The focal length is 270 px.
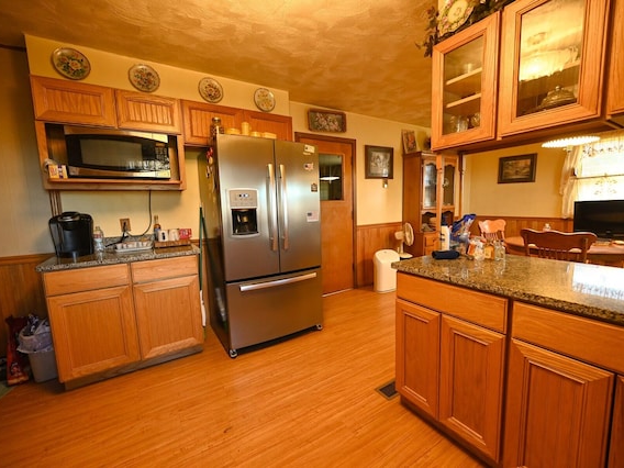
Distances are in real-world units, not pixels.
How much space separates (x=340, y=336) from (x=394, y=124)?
3.31 m

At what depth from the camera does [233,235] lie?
2250mm

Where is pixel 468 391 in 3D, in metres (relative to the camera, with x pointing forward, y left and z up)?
(1.29, -0.77, -0.77)

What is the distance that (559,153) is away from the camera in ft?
12.7

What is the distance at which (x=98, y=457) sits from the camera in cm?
145

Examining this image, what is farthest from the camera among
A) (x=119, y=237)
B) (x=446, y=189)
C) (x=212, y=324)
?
(x=446, y=189)

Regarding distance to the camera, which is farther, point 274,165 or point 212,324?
point 212,324

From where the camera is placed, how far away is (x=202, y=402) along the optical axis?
182 cm

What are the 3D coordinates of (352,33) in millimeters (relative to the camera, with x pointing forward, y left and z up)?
(2006, -304, 1502)

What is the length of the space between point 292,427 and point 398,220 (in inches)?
137

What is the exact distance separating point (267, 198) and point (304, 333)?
1.40 metres

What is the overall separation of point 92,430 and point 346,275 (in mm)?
2982

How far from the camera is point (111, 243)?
96.9 inches

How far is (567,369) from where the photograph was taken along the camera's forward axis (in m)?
0.95

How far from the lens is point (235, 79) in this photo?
8.94 ft

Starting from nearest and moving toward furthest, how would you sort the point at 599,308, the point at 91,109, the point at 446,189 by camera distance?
the point at 599,308
the point at 91,109
the point at 446,189

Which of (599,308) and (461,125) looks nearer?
(599,308)

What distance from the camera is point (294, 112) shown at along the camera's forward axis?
3320mm

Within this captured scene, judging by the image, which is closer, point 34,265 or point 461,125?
point 461,125

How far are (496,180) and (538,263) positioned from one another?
392cm

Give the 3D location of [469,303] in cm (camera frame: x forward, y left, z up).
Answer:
(124, -74, -33)

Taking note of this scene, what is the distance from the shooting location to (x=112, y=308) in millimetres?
2030

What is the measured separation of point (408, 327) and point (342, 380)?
2.48ft
